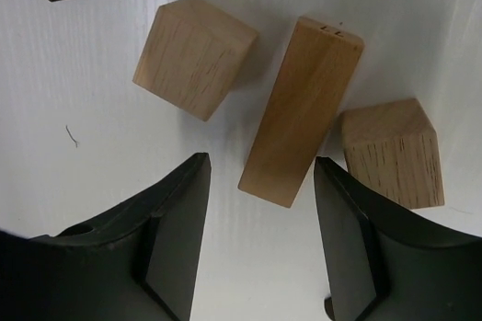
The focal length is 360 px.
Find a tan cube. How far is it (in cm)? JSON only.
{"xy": [198, 45], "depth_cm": 11.3}
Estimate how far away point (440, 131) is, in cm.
14.1
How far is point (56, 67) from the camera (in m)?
0.160
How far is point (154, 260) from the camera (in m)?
0.075
